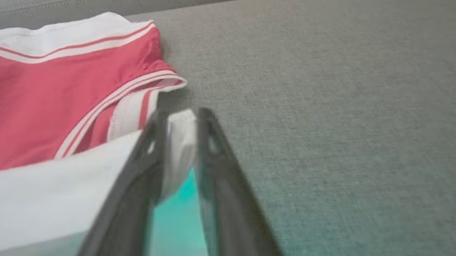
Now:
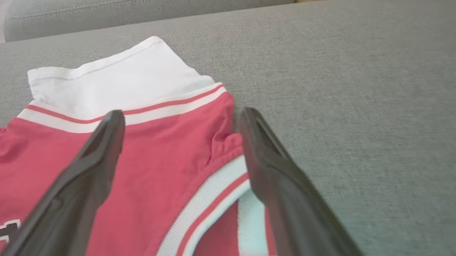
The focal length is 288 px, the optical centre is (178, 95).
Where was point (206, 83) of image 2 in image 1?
moved
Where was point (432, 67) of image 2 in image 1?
[375, 62]
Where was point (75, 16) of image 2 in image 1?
[14, 18]
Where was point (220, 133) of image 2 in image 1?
moved
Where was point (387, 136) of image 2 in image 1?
[327, 142]
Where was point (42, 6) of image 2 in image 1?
out of view
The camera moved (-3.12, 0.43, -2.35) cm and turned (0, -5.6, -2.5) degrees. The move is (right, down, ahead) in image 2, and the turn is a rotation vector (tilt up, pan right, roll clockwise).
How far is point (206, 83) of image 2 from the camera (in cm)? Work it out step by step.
In image 1: it moved, so can't triangulate
Depth ≈ 21.0 cm
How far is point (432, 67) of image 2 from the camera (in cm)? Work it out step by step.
In image 1: (375, 62)
Lens distortion: too large to triangulate
Depth ≈ 20.4 cm
